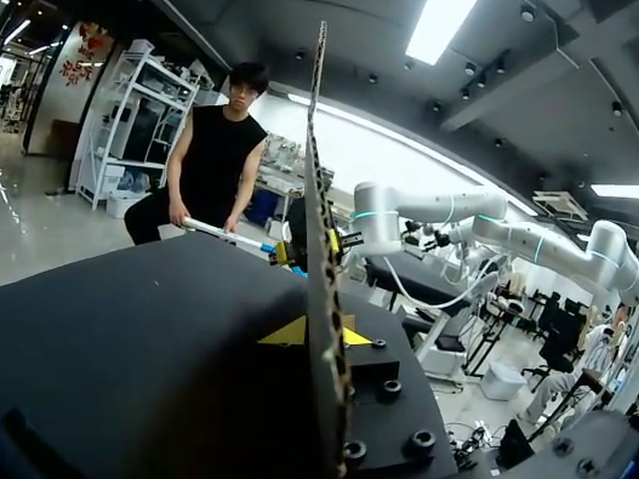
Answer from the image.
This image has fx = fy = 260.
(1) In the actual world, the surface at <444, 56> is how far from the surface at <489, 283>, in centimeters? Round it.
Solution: 283 centimeters
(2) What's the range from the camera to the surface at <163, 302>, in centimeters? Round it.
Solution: 36 centimeters
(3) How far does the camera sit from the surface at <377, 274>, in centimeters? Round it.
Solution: 134 centimeters
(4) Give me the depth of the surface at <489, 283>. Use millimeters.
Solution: 1649 millimeters
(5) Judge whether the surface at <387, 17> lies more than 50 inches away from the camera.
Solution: yes
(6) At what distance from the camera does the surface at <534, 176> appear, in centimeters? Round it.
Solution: 416 centimeters
